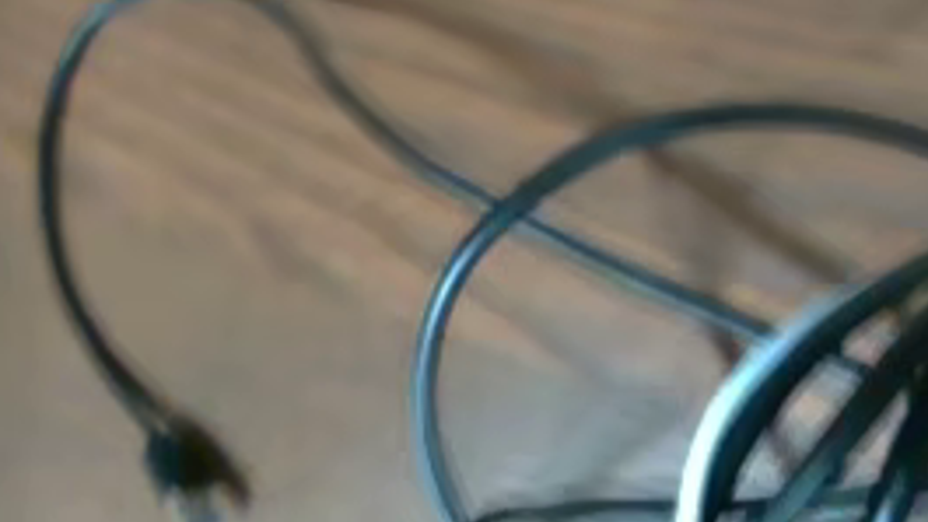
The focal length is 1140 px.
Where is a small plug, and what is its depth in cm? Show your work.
Pixel: (194, 471)
Edges: (165, 431), (222, 520)
Apparent span = sqrt((222 - 165)^2 + (520 - 431)^2) = 106 px
Actual span ≈ 3.1 cm
Depth = focal length * actual span / apparent span = 1140 * 3.1 / 106 = 33.3 cm
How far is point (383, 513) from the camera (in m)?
0.298
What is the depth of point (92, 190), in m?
0.349
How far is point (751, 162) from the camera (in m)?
0.246
